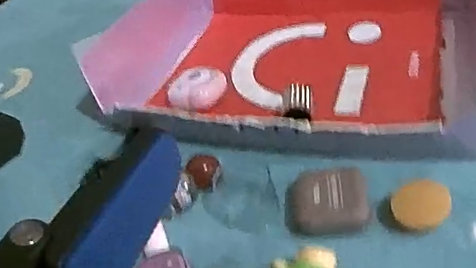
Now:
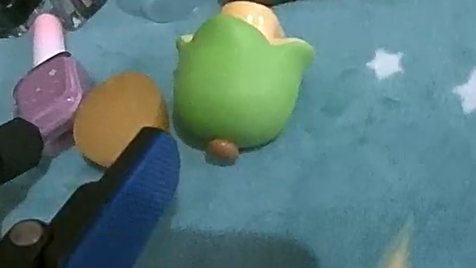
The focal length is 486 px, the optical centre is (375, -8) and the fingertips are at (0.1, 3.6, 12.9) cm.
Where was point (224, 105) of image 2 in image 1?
out of view
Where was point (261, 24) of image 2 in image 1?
[329, 267]
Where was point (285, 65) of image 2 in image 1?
out of view
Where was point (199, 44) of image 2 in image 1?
out of view
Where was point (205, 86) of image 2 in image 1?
out of view
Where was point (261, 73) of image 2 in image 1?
out of view
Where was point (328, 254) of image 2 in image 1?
out of view
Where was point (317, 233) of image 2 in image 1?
out of view
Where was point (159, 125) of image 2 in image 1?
out of view
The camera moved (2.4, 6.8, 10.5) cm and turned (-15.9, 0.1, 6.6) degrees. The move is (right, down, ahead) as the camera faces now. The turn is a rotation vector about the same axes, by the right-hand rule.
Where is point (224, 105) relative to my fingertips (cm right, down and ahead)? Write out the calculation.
In image 1: out of view, so can't triangulate
Depth: about 13.5 cm
Right of the camera: about -4.4 cm
Down from the camera: about 3.3 cm
Offset = (right, down, depth) - fingertips = (-4.4, 3.3, 13.5) - (0.1, 3.6, 12.9) = (-4.5, -0.3, 0.6) cm
Would closing now pinch that exact spot? maybe
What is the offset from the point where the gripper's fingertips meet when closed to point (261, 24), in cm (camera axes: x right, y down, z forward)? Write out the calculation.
In image 1: (329, 267)
Lens distortion: large, but it has little effect on this depth
With the camera's turn undone = (329, 267) rotated by (15.9, -0.1, -6.6) degrees = (354, 113)
Shift in x = 354 - 261 = 93 px
Pixels from centre = 354 - 375 = -21 px
Depth = (focal length * move right - pixels from centre * move ahead) / shift = (486 * 2.4 - (-21) * 10.5) / 93 = (1166.4 - (-220.5)) / 93 = 1386.9 / 93 = 14.9 cm
Right of the camera = (x - centre x) * depth / focal length = (261 - 375) * 14.9 / 486 = -3.5 cm
Down from the camera = (y - centre y) * depth / focal length = (24 - (-8)) * 14.9 / 486 = 1.0 cm
Offset = (right, down, depth) - fingertips = (-3.5, 1.0, 14.9) - (0.1, 3.6, 12.9) = (-3.6, -2.6, 2.0) cm
Would closing now pinch that exact spot? no
